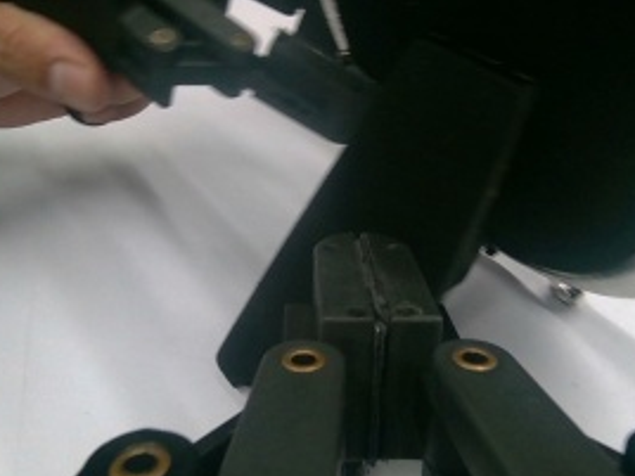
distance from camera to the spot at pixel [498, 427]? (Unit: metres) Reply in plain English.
Looking through the camera, the spot at pixel [498, 427] is about 0.056 metres away.
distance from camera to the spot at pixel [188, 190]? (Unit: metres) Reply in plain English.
Looking through the camera, the spot at pixel [188, 190] is about 0.257 metres away.
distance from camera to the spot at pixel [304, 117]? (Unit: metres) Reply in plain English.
Looking through the camera, the spot at pixel [304, 117] is about 0.166 metres away.
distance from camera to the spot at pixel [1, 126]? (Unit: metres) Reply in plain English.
Looking through the camera, the spot at pixel [1, 126] is about 0.224 metres away.
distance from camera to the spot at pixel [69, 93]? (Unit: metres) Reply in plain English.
Looking through the camera, the spot at pixel [69, 93] is about 0.161 metres away.
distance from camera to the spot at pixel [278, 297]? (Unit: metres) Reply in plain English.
Looking through the camera, the spot at pixel [278, 297] is about 0.132 metres away.
